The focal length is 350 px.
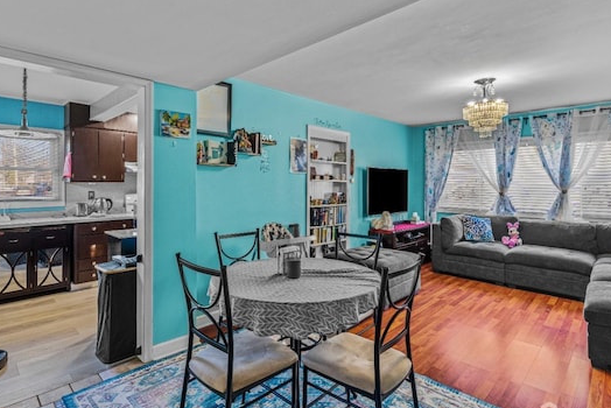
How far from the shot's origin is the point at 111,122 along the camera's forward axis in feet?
15.7

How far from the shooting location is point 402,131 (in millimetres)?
6394

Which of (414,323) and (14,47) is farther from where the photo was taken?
(414,323)

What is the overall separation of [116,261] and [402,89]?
349cm

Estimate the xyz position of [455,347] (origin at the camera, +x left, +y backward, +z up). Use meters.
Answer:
(-1.23, -2.98, -1.18)

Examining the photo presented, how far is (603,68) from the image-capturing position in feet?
11.1

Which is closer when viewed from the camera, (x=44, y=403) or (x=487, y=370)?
(x=44, y=403)

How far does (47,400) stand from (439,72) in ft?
13.4

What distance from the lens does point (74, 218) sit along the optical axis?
4.24 m

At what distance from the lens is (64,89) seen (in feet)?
12.8

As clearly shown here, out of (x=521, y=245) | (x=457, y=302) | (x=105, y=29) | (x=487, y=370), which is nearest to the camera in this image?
(x=105, y=29)

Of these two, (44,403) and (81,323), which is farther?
(81,323)

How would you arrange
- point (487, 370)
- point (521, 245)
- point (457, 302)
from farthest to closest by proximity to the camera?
point (521, 245)
point (457, 302)
point (487, 370)

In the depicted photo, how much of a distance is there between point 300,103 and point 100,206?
3179 mm

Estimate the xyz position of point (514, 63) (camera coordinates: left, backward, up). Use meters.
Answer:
(-1.90, -3.19, 1.29)

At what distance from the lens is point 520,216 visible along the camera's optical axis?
5.55 meters

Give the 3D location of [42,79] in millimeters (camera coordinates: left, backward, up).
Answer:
(2844, -3561, 1345)

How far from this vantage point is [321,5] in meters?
1.60

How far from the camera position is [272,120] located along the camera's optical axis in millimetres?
3975

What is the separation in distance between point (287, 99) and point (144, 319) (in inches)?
112

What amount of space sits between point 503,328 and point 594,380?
0.87 meters

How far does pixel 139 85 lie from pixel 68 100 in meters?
2.63

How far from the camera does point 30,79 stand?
3.54 m
